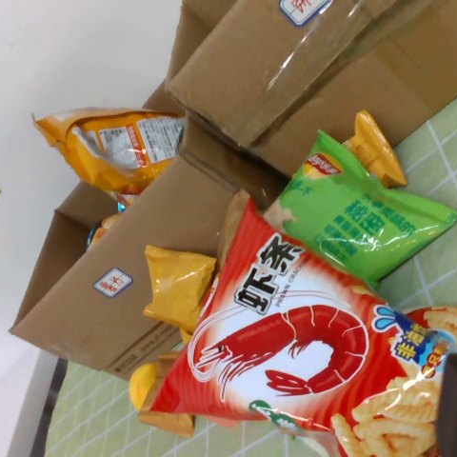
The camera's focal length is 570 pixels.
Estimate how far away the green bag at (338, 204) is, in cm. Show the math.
Real span: about 11.2 cm
Edge pixels: (293, 177), (417, 252)
Span in the image = sqrt((417 - 293)^2 + (252 - 177)^2) = 145 px
Depth = focal length * real span / span in the image = 570 * 11.2 / 145 = 44.0 cm
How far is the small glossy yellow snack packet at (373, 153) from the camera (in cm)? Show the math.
Real span: about 2.7 cm
Edge pixels: (361, 161), (388, 144)
Span in the image = sqrt((388 - 361)^2 + (161 - 144)^2) = 32 px
Depth = focal length * real span / span in the image = 570 * 2.7 / 32 = 48.1 cm
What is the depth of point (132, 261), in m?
0.54
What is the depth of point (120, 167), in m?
0.51
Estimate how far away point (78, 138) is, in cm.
50.3
